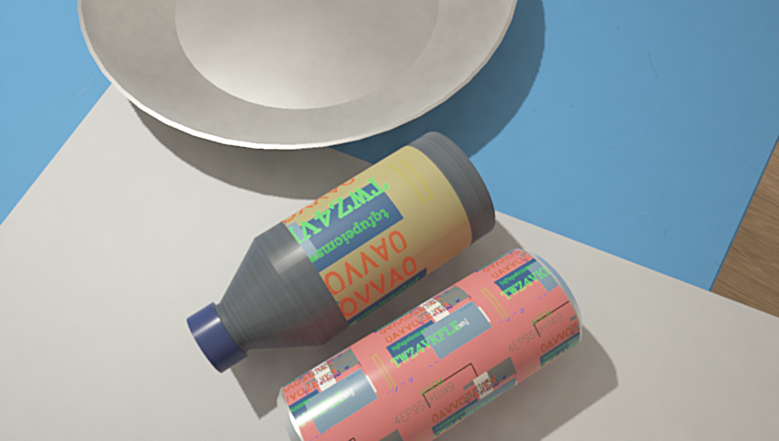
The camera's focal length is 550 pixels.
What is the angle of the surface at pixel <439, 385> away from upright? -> 67 deg
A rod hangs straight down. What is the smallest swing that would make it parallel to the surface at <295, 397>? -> 52 deg
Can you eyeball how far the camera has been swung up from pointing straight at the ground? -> 24 deg
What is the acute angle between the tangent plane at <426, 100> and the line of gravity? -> 49 deg
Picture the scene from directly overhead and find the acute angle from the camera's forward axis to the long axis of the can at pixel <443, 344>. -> 59 deg
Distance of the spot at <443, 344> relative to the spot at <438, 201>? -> 64 mm
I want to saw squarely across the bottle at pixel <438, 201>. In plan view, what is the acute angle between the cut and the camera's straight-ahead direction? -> 35 deg
